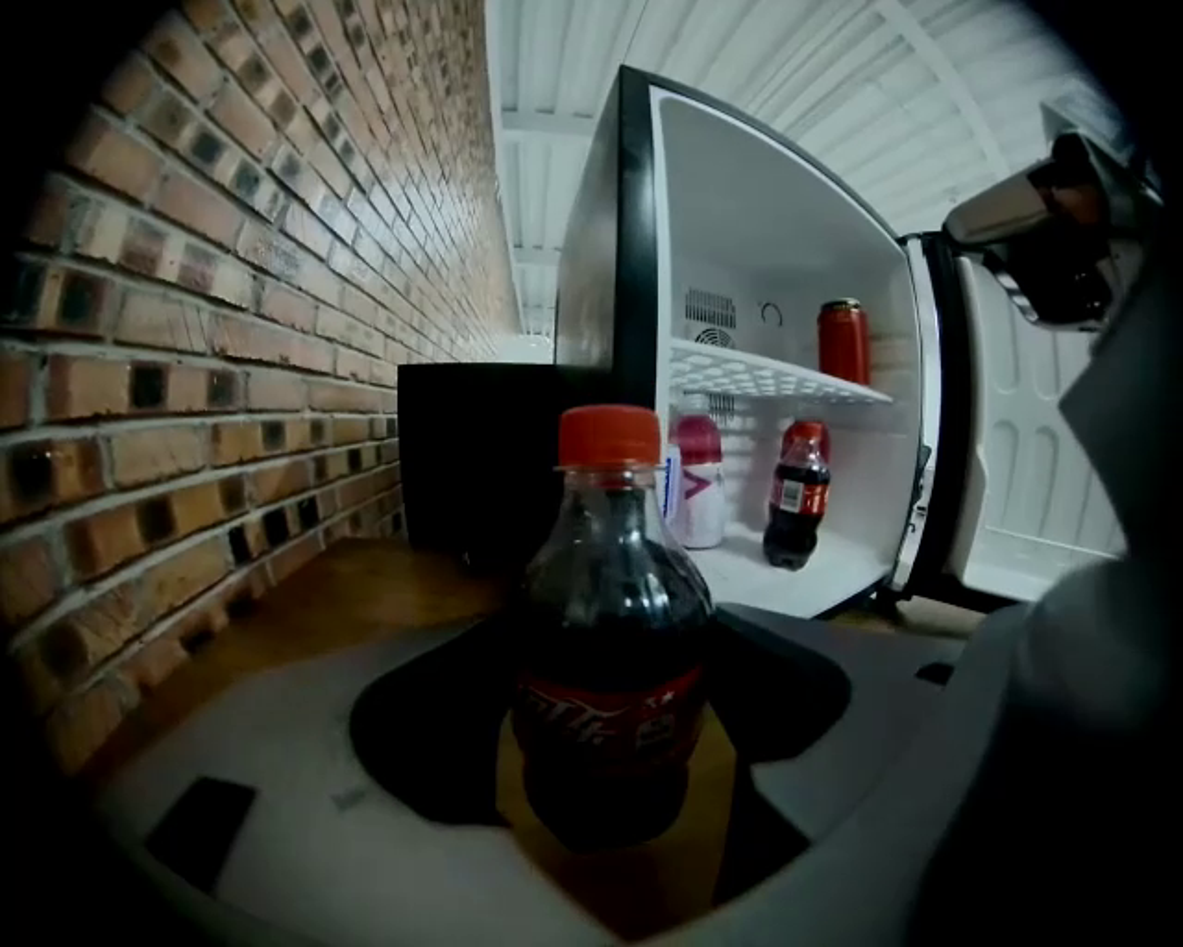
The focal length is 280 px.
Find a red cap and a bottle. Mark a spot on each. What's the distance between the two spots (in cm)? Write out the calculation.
Red cap: at (597, 435), depth ≈ 8.8 cm
Bottle: at (799, 498), depth ≈ 24.4 cm
Gap in the image plane ≈ 20.8 cm
Depth gap = 24.4 - 8.8 = 15.6 cm
Straight-line distance = √(gap in the image plane² + depth gap²) = √(20.8² + 15.6²) = 26.0 cm
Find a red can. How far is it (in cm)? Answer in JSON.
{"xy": [843, 341], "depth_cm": 24.7}
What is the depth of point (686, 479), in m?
0.307
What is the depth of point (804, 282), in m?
0.318
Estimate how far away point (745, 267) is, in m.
0.321
